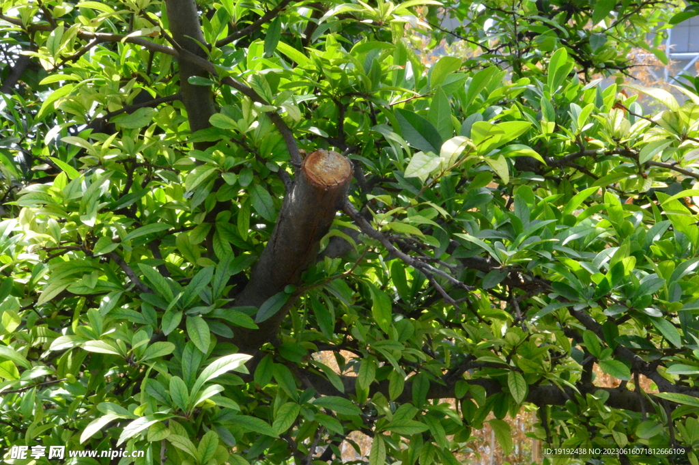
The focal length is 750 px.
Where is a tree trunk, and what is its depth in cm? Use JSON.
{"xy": [295, 237], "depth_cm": 113.2}
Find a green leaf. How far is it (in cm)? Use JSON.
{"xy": [220, 369], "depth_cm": 104.3}
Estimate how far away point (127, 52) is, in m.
1.36
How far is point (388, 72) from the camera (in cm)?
118.9
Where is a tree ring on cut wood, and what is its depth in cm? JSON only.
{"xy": [326, 169], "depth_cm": 102.9}
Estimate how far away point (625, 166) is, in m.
1.30
